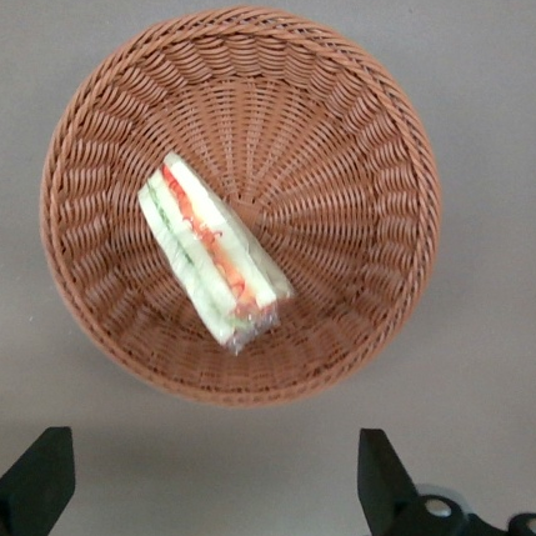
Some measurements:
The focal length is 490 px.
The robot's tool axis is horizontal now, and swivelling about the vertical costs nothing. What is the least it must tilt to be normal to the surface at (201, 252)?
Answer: 45 degrees
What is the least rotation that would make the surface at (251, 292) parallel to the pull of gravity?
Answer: 62 degrees
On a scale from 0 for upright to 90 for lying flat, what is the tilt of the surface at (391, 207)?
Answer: 26 degrees
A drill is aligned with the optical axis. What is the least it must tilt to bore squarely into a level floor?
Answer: 15 degrees
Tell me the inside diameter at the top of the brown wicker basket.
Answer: 27.2 centimeters
